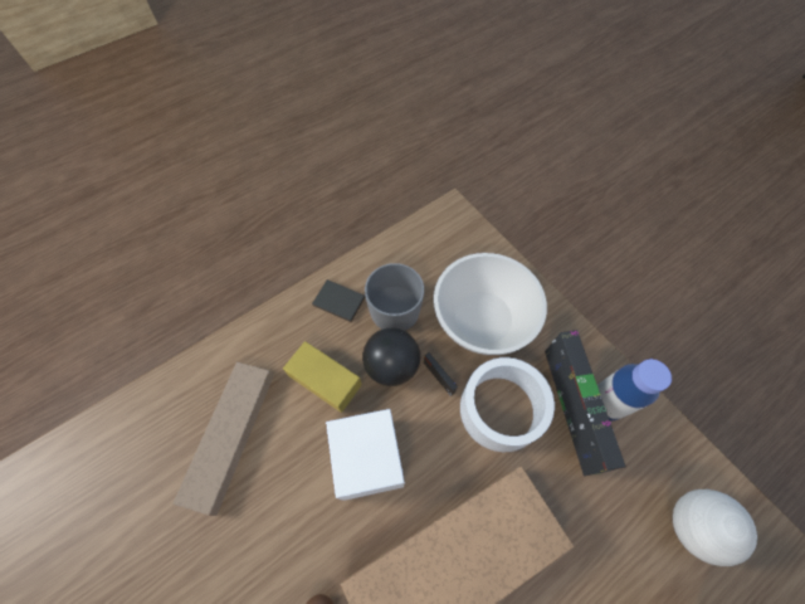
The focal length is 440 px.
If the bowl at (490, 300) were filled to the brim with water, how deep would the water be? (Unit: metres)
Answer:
0.046
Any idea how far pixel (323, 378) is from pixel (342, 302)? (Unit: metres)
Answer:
0.109
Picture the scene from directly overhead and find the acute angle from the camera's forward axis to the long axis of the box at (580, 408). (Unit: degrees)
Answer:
9
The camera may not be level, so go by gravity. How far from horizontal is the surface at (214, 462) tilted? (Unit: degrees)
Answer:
0
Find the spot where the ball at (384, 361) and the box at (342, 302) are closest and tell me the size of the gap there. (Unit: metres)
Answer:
0.048
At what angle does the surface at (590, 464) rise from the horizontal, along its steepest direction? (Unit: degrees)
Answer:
90
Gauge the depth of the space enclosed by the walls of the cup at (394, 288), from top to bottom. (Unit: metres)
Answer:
0.051
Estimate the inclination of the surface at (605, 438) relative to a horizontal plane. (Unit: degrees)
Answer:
1
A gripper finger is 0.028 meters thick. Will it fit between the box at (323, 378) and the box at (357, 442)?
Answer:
no
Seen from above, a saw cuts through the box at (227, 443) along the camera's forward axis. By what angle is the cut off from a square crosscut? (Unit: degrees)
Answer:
75
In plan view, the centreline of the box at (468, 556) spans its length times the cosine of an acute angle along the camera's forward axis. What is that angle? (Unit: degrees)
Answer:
60
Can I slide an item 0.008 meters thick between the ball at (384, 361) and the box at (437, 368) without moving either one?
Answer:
no
